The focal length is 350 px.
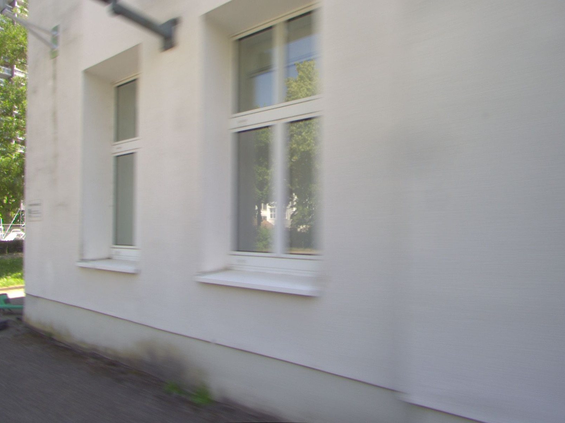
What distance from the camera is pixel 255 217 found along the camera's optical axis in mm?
3795

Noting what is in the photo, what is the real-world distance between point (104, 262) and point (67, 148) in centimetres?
149

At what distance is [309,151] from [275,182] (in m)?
0.61

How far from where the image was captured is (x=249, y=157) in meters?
3.77

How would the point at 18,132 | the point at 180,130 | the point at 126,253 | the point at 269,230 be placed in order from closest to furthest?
the point at 180,130, the point at 269,230, the point at 126,253, the point at 18,132

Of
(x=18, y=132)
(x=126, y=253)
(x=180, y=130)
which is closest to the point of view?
(x=180, y=130)

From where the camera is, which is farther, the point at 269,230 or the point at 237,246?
the point at 269,230

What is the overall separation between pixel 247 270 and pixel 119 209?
227 centimetres

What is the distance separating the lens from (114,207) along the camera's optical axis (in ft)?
14.5

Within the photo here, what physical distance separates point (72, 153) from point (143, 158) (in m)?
1.00

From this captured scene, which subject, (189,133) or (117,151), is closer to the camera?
(189,133)

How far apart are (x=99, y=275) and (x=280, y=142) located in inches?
97.7

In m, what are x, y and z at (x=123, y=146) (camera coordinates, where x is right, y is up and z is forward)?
(-2.16, 0.85, 4.60)

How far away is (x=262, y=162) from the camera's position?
378 centimetres

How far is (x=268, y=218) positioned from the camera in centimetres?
375

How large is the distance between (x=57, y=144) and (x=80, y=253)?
1.50 m

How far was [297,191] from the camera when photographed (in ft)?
11.6

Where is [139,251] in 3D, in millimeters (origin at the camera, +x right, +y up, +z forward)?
(-1720, -468, 4083)

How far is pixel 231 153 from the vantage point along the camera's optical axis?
3396 millimetres

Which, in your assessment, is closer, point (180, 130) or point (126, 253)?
point (180, 130)

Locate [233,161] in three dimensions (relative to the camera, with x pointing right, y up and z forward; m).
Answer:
(-0.48, 0.47, 3.39)

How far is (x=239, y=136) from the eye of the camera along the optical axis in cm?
338

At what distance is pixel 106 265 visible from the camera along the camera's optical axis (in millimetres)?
4341
